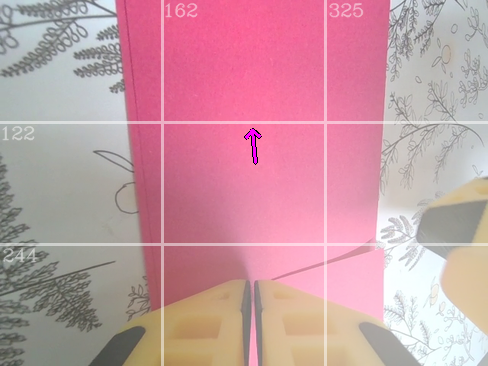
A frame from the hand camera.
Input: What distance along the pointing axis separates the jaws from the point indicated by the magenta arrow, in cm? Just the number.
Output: 1.7
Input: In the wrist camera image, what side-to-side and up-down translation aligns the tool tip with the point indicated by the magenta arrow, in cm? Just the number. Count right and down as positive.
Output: 0.0, -4.8
